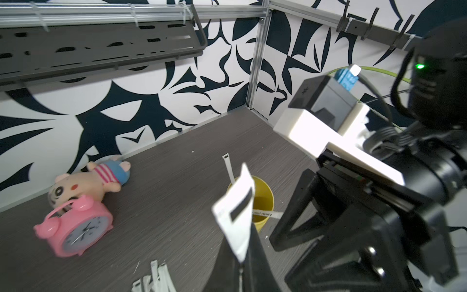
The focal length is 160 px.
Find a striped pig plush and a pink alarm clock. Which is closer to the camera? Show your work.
Striped pig plush: pixel (107, 174), depth ≈ 46.2 cm
Pink alarm clock: pixel (72, 231), depth ≈ 35.1 cm
Comparison: 35.1 < 46.2
Closer: pink alarm clock
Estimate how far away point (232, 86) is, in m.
0.808
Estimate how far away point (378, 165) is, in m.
0.105
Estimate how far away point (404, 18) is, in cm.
41.8
